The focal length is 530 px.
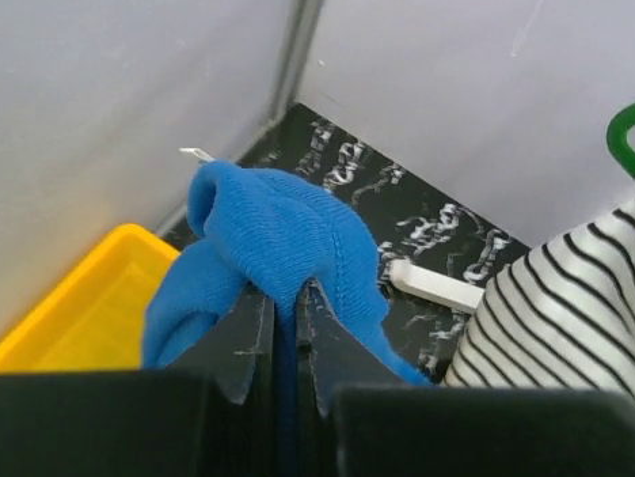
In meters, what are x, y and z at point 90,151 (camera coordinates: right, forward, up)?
(-0.188, 0.426, 0.072)

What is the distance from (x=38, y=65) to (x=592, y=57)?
1.632 feet

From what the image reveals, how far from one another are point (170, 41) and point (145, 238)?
20.1 centimetres

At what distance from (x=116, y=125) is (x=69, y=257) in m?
0.144

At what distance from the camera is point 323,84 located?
72.8cm

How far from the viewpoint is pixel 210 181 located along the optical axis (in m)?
0.155

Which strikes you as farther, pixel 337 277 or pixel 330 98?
pixel 330 98

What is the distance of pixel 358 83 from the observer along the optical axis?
0.696 m

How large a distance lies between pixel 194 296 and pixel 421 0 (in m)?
0.533

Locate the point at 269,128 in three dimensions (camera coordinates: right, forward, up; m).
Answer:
(-0.068, 0.735, 0.154)

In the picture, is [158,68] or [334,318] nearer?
[334,318]

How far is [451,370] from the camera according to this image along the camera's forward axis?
1.553 feet

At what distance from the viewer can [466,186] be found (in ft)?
2.375

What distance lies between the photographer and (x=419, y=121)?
2.258 ft

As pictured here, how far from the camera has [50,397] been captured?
0.109 feet

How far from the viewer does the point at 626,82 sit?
0.525 metres

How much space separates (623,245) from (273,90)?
20.07 inches

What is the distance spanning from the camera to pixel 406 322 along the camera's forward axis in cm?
63.1

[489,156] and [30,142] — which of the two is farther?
[489,156]

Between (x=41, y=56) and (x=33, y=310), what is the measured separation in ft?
0.888

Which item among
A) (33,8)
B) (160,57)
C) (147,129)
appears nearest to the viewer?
(33,8)

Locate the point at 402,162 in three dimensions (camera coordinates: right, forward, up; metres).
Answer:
(0.120, 0.755, 0.109)

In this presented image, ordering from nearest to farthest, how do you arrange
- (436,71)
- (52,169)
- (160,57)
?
(52,169)
(160,57)
(436,71)
